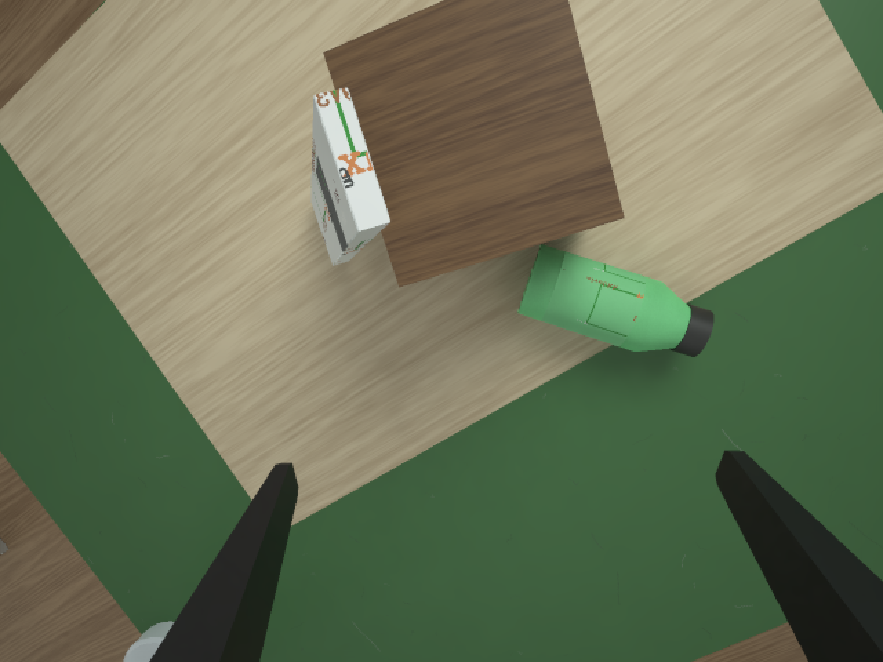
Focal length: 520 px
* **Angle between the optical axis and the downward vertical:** 15°
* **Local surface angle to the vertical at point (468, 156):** 90°
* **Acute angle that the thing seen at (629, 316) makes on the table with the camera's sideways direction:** 17°
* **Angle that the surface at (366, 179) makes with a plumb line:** 64°
